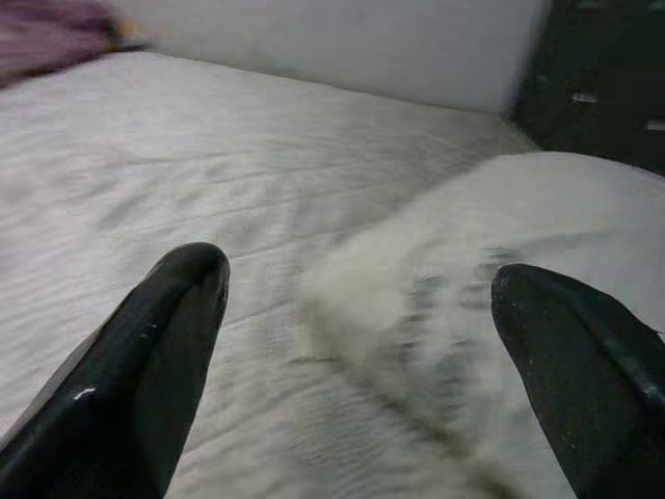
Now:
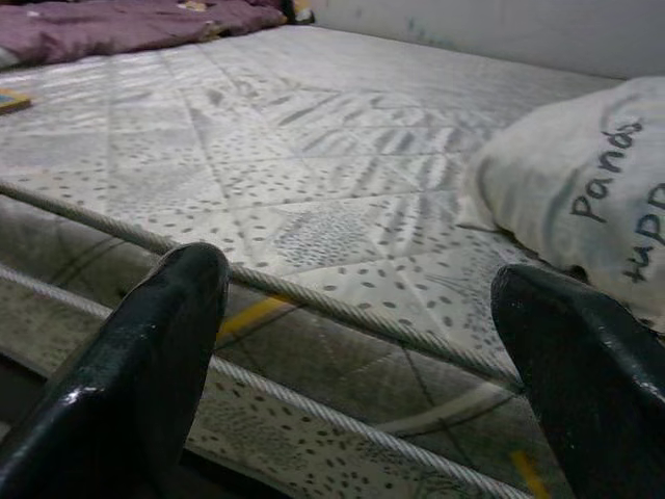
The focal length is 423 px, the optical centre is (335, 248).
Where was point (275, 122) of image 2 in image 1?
[93, 226]
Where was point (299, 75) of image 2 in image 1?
[127, 139]
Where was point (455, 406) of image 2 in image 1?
out of view
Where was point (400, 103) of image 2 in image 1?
[240, 171]
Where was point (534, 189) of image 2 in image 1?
[356, 338]
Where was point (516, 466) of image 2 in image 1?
out of view
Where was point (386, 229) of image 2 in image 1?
[220, 384]
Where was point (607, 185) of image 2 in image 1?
[413, 348]
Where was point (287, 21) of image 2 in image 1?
[113, 47]
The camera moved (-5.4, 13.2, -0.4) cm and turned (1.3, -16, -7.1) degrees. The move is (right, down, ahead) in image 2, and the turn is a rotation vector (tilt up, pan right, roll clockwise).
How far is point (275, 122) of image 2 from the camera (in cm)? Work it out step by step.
Same point in image 1: (93, 226)
Lens distortion: small
Without the rotation = (93, 226) rotated by (-1.3, 16, 7.1) degrees = (235, 218)
Shift in y = 218 - 122 = 96 px
Pixels from centre = 218 - 248 = -30 px
Depth = (focal length × move down - pixels from centre × move ahead) / shift = (423 × 13.2 - (-30) × (-0.4)) / 96 = (5583.6 - 12) / 96 = 5571.6 / 96 = 58.0 cm
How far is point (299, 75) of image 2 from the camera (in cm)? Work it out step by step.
Same point in image 1: (127, 139)
Lens distortion: small
Without the rotation = (127, 139) rotated by (-1.3, 16, 7.1) degrees = (272, 142)
Shift in y = 142 - 75 = 67 px
Pixels from centre = 142 - 248 = -106 px
Depth = (focal length × move down - pixels from centre × move ahead) / shift = (423 × 13.2 - (-106) × (-0.4)) / 67 = (5583.6 - 42.4) / 67 = 5541.2 / 67 = 82.7 cm
